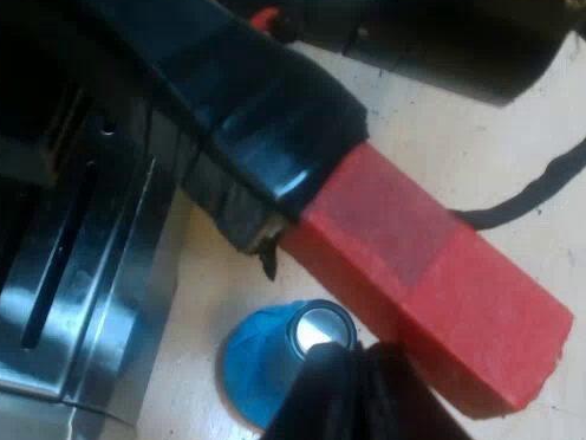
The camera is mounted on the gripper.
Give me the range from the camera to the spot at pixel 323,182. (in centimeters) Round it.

Roughly 12 centimeters.

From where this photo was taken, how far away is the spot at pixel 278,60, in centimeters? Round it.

Roughly 13 centimeters from the viewpoint.

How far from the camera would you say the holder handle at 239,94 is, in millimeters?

Close to 123 millimeters.

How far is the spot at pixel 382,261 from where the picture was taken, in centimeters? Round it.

It's 12 centimeters away.

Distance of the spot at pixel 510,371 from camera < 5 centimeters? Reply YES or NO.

NO

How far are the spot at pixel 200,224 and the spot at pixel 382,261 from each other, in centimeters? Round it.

I'd say 20 centimeters.

